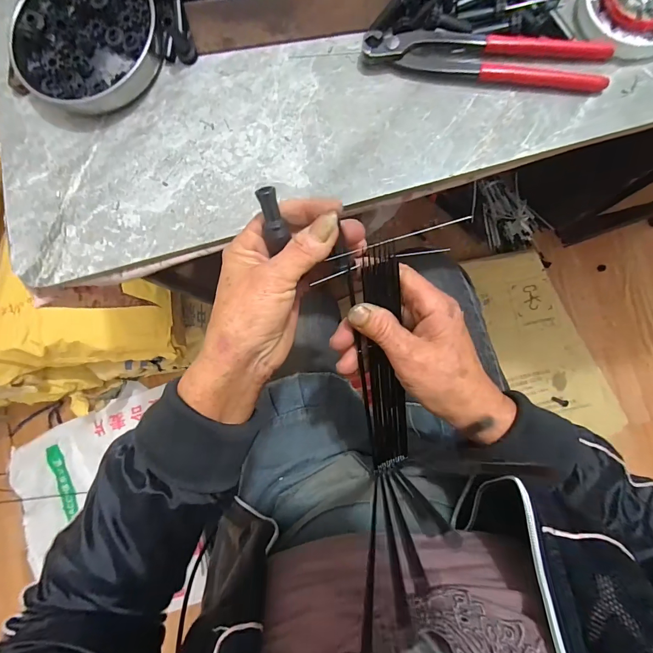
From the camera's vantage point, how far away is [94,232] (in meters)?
0.33

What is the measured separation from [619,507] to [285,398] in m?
0.34

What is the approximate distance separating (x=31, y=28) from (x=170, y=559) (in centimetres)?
48.2

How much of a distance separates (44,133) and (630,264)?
1.38 metres

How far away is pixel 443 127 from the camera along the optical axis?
1.008 feet

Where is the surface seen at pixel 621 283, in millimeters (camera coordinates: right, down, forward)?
(873, -126, 1052)

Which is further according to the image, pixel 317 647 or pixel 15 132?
pixel 15 132

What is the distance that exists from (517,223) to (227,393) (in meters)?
1.04

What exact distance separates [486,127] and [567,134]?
0.07 metres

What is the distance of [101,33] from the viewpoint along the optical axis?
1.130 ft

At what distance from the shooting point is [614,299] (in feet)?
3.44

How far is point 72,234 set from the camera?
33.7 cm

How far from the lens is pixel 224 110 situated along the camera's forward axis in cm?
33.3

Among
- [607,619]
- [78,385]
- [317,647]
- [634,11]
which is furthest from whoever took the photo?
[78,385]

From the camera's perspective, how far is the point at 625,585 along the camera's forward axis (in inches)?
6.45

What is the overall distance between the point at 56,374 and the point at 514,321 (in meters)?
1.35

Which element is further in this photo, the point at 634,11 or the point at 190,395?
the point at 634,11

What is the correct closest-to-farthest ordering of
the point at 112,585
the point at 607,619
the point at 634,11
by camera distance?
1. the point at 607,619
2. the point at 112,585
3. the point at 634,11

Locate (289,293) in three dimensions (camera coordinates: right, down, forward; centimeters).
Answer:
(-2.4, -2.1, 22.8)

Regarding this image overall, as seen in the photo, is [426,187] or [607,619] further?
[426,187]

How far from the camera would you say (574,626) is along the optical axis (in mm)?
159

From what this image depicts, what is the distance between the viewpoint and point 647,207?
0.94m

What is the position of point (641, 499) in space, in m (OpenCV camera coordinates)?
(0.210, 0.115, 0.238)
